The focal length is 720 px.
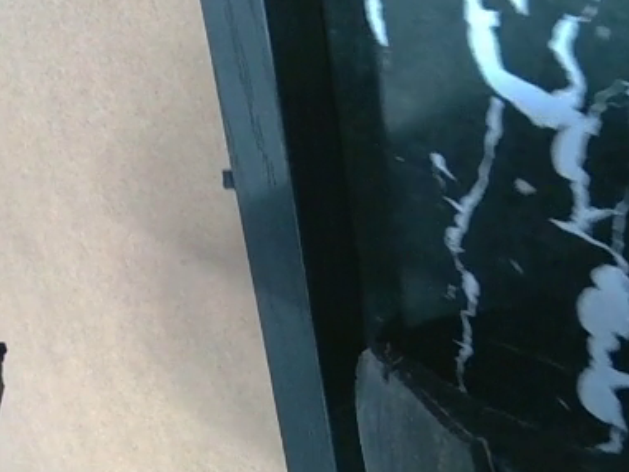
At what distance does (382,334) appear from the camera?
0.15m

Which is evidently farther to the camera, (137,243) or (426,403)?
(137,243)

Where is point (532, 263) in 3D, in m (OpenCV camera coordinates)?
(0.036, 0.005, 0.125)

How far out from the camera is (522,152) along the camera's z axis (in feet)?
0.39

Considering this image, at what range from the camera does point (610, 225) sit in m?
0.12

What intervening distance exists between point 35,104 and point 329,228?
0.339ft

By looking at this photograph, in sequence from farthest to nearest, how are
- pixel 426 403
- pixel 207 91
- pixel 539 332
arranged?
pixel 207 91 → pixel 539 332 → pixel 426 403

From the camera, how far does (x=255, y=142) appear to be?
0.14 meters

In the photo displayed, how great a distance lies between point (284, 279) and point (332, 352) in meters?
0.02

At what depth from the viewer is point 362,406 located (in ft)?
0.47

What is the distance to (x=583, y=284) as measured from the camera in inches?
4.78

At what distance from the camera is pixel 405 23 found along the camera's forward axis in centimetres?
12.4

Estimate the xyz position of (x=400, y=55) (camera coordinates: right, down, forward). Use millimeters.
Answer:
(14, -31, 127)

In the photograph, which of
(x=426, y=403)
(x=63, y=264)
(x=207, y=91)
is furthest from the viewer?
(x=63, y=264)

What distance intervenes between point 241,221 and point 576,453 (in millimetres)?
89

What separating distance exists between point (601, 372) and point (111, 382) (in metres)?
0.16

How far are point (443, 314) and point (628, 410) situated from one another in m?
0.03

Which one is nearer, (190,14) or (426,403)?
(426,403)

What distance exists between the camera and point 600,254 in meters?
0.12

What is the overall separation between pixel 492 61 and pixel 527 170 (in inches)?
0.71

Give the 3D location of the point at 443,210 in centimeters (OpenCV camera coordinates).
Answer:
(2.2, -0.4, 13.2)

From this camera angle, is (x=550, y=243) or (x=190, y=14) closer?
(x=550, y=243)

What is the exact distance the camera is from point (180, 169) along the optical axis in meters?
0.17
